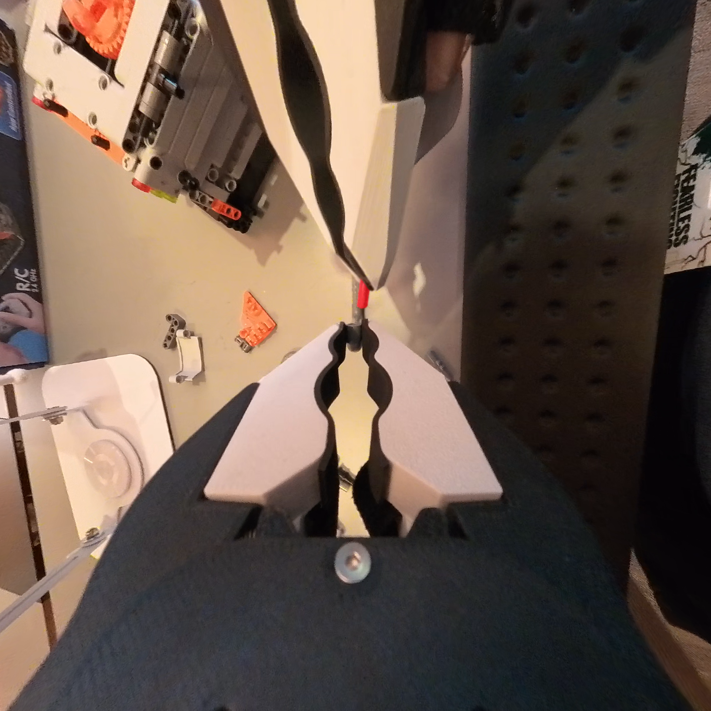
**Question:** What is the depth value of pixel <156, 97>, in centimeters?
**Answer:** 13.2 centimeters

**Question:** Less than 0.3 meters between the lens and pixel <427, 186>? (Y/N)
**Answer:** Y

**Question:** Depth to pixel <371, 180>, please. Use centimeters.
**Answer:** 8.6 centimeters

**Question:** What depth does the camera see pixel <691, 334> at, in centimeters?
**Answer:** 15.8 centimeters

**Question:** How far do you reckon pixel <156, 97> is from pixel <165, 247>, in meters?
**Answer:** 0.158 meters

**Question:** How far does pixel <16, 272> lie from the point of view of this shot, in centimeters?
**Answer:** 29.4 centimeters

